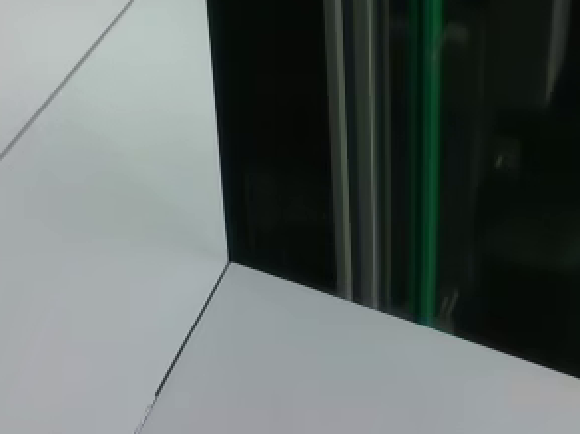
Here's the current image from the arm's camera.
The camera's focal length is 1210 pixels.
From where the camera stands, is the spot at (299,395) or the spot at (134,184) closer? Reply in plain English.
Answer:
It's the spot at (134,184).
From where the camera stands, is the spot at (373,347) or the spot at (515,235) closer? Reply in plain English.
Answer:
It's the spot at (373,347).
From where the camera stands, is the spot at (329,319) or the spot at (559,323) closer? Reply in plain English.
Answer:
It's the spot at (329,319).
